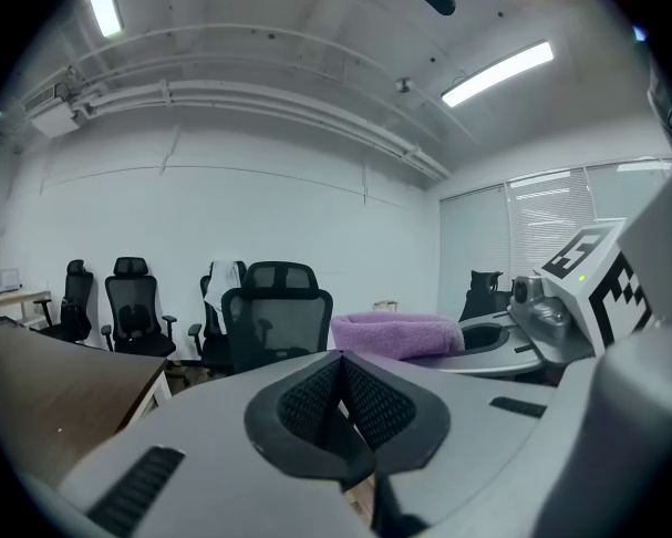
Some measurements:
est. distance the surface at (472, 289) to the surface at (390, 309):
129.8cm.
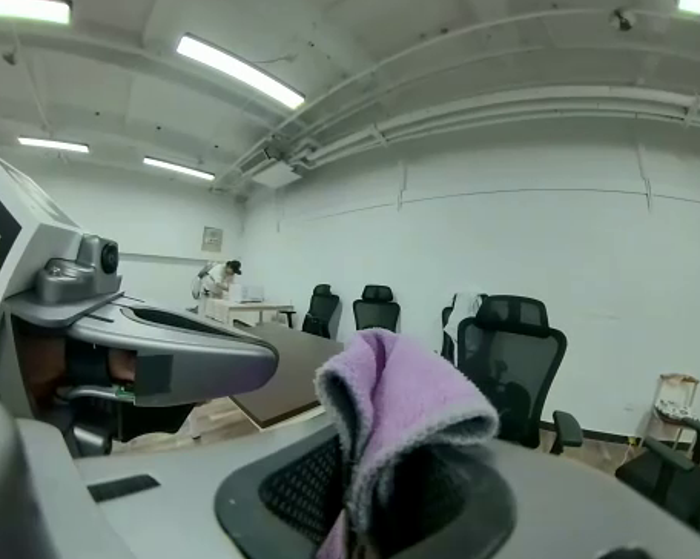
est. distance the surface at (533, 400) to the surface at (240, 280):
556.8cm.
